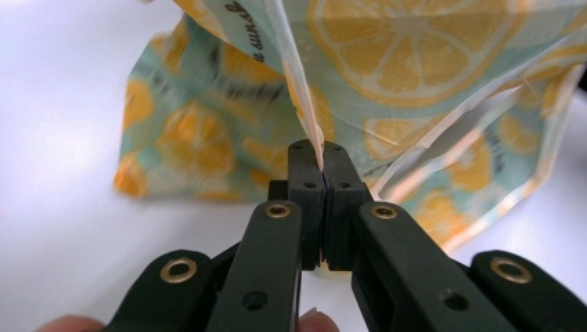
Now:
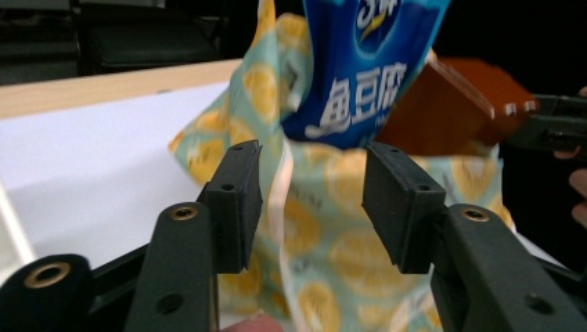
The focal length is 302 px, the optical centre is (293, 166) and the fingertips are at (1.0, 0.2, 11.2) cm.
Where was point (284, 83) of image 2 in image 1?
out of view
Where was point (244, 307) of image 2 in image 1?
[211, 192]
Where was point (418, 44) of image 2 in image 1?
out of view
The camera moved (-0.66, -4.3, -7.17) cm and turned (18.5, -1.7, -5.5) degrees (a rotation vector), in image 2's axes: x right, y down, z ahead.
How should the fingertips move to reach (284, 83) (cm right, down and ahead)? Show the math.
In image 1: out of view, so can't triangulate
Depth: about 16.4 cm
Right of the camera = (x - centre x) * depth / focal length = (284 - 293) * 16.4 / 302 = -0.5 cm
Down from the camera = (y - centre y) * depth / focal length = (83 - 166) * 16.4 / 302 = -4.5 cm
Offset = (right, down, depth) - fingertips = (-0.5, -4.5, 16.4) - (1.0, 0.2, 11.2) = (-1.5, -4.7, 5.2) cm
Would the fingertips close on that exact spot? no
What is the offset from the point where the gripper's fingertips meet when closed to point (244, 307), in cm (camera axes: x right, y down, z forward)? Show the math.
In image 1: (211, 192)
Lens distortion: small
Without the rotation = (211, 192) rotated by (-18.5, 1.7, 5.5) degrees = (207, 287)
Disparity in x = 207 - 244 = -37 px
Pixels from centre = 207 - 293 = -86 px
Depth = (focal length * move right - pixels from centre * move ahead) / disparity = (302 * (-0.66) - (-86) * (-7.17)) / (-37) = (-199.32 - 616.62) / (-37) = -815.94 / (-37) = 22.1 cm
Right of the camera: about -3.6 cm
Down from the camera: about 10.5 cm
Offset = (right, down, depth) - fingertips = (-3.6, 10.5, 22.1) - (1.0, 0.2, 11.2) = (-4.6, 10.3, 10.9) cm
Would the fingertips close on that exact spot? no
